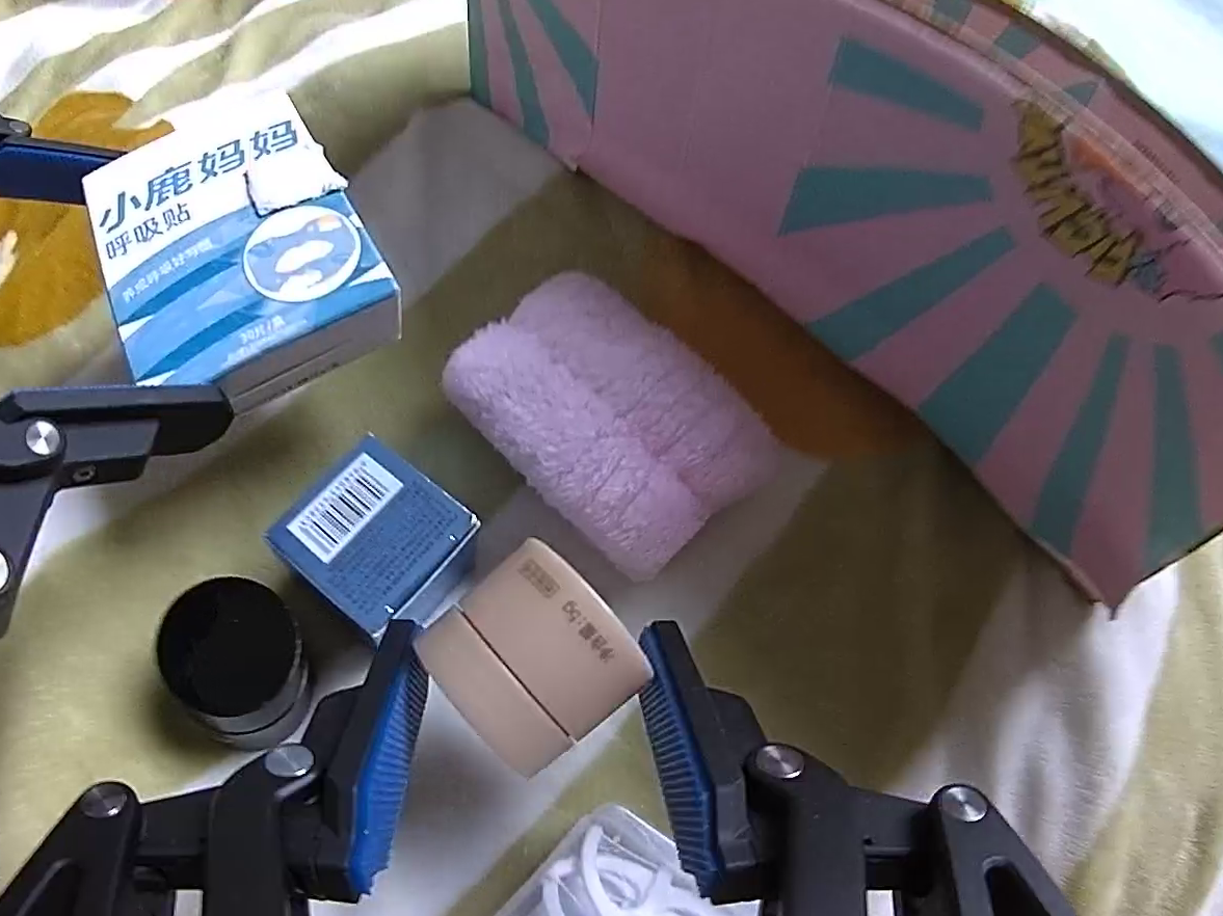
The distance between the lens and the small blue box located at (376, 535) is 134 millimetres.
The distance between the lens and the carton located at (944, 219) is 107 millimetres.
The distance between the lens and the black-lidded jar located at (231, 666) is 119 millimetres.
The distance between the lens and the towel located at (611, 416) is 141 millimetres.
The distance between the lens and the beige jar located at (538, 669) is 97 millimetres.
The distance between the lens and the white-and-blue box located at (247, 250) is 138 millimetres.
